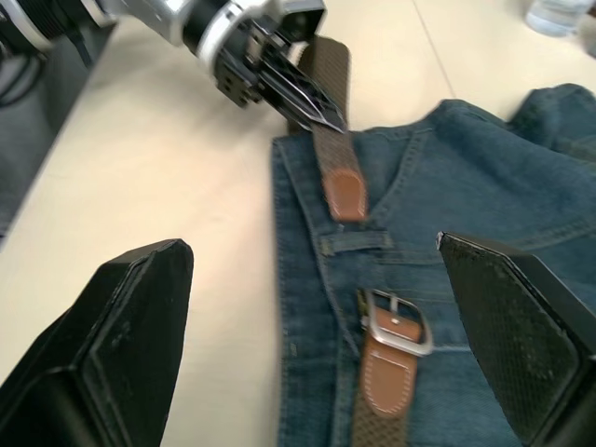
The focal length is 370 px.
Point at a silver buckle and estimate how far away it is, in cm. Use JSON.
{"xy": [392, 340], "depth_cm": 21.2}
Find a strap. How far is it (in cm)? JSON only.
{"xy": [326, 58], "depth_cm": 30.1}
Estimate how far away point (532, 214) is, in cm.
30.6
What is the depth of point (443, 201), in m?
0.315
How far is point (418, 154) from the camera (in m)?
0.343
